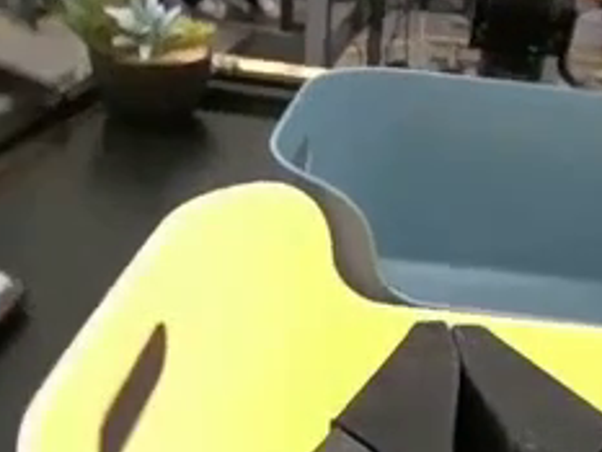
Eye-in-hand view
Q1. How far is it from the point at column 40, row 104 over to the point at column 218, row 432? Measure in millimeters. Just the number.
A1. 514

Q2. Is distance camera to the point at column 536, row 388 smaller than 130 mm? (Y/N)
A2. Y.

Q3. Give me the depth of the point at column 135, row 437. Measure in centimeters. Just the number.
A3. 23.0

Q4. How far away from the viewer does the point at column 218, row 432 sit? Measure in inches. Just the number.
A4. 11.0

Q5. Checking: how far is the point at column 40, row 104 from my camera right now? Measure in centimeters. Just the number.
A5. 72.4

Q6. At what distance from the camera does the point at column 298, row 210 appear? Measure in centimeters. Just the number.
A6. 29.8

